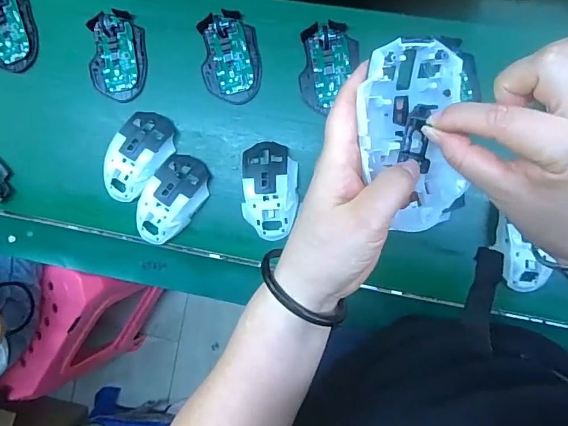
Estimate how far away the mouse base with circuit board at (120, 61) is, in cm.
54.4
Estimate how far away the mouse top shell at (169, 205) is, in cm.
51.6
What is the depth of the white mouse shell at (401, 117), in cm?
26.4
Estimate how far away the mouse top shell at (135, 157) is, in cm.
52.4
